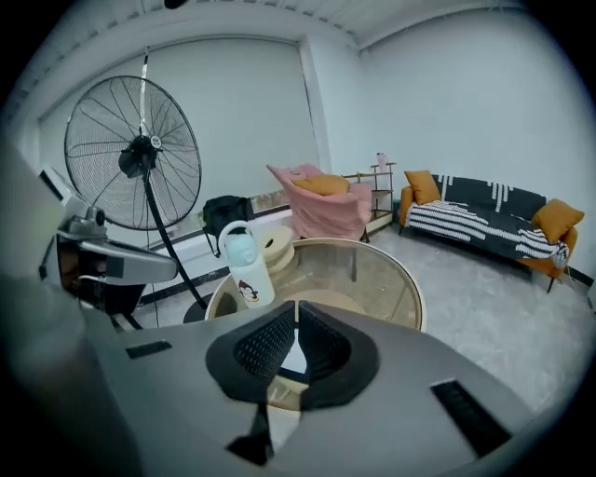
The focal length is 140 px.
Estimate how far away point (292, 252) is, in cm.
52.1
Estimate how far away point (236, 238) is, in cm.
27.4
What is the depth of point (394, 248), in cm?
118.8
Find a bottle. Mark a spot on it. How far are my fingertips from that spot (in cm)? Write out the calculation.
Where the fingertips would meet: at (290, 301), depth ≈ 10.7 cm
Bottle: at (249, 272), depth ≈ 28.2 cm
Ahead = object depth - fingertip depth = 28.2 - 10.7 = 17.5 cm
Right of the fingertips ≈ -9.9 cm
Down from the fingertips ≈ 2.4 cm
Straight-line distance = sqrt(ahead^2 + right^2 + down^2) = sqrt(17.5^2 + (-9.9)^2 + 2.4^2) = 20.2 cm
